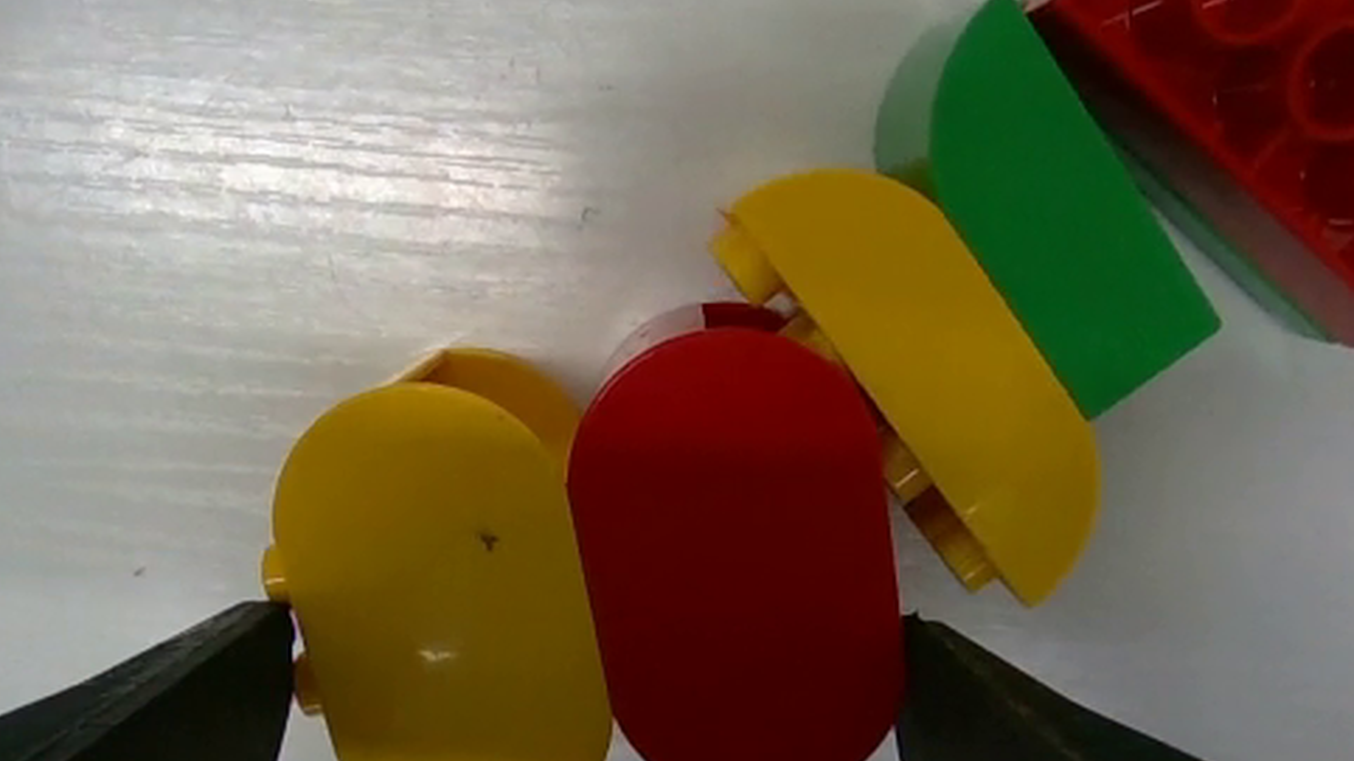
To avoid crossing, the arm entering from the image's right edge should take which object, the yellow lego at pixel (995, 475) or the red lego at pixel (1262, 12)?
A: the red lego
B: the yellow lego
A
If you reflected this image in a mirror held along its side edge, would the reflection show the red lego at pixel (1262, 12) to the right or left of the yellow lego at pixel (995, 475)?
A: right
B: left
B
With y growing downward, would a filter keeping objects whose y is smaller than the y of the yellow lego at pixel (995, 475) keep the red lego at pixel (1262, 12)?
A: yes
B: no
A
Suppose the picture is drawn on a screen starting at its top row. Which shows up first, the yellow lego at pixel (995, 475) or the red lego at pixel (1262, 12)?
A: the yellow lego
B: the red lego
B
